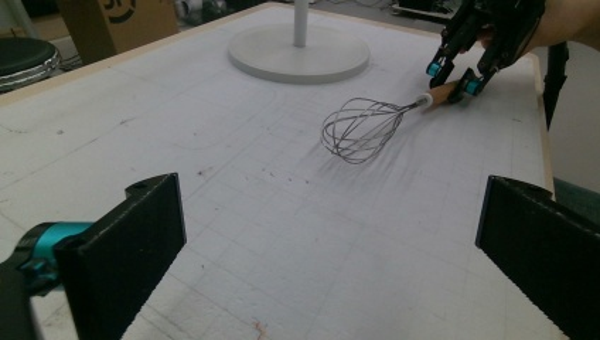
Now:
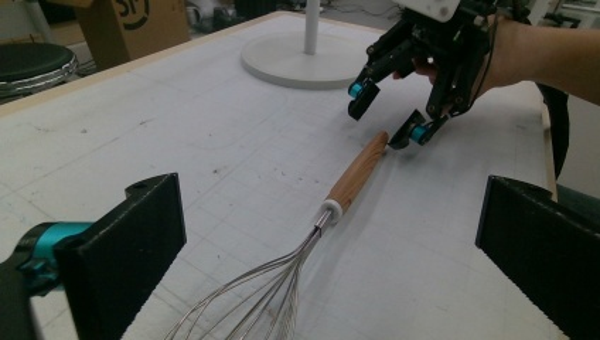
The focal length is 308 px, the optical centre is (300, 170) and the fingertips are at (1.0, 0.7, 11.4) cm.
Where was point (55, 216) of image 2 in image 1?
[26, 225]
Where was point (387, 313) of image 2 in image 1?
[381, 324]
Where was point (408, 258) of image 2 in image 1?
[403, 262]
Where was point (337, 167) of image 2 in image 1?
[328, 166]
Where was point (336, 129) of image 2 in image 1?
[326, 125]
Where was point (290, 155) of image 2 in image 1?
[279, 154]
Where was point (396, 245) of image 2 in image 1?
[391, 249]
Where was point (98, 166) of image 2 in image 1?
[74, 170]
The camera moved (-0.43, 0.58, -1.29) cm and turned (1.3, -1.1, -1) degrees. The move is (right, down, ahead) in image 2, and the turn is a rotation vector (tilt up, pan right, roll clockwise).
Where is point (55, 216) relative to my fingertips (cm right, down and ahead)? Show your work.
Same point in image 1: (26, 225)
Lens distortion: small
Without the rotation = (26, 225) rotated by (-1.3, 1.1, 1) degrees = (34, 227)
Parallax in x = 34 - 55 = -21 px
Pixels from centre = 34 - 300 = -266 px
Depth = (focal length * move right - pixels from centre * move ahead) / parallax = (308 * (-0.43) - (-266) * (-1.29)) / (-21) = (-132.44 - 343.14) / (-21) = -475.58 / (-21) = 22.6 cm
Right of the camera = (x - centre x) * depth / focal length = (55 - 300) * 22.6 / 308 = -18.0 cm
Down from the camera = (y - centre y) * depth / focal length = (216 - 170) * 22.6 / 308 = 3.4 cm
From the fingertips = (right, down, depth) - fingertips = (-18.0, 3.4, 22.6) - (1.0, 0.7, 11.4) = (-19.0, 2.7, 11.2) cm
Between the fingers? no
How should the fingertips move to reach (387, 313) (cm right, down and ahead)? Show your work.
Same point in image 1: (381, 324)
Lens distortion: small
Without the rotation = (381, 324) rotated by (-1.3, 1.1, 1) degrees = (386, 335)
Parallax in y = 335 - 313 = 22 px
Pixels from centre = 335 - 170 = 165 px
Depth = (focal length * move down - pixels from centre * move ahead) / parallax = (308 * 0.58 - 165 * (-1.29)) / 22 = (178.64 - (-212.85)) / 22 = 391.49 / 22 = 17.8 cm
Right of the camera ~ 5.1 cm
Down from the camera ~ 8.4 cm
From the fingertips = (right, down, depth) - fingertips = (5.1, 8.4, 17.8) - (1.0, 0.7, 11.4) = (4.1, 7.7, 6.4) cm
Between the fingers? no
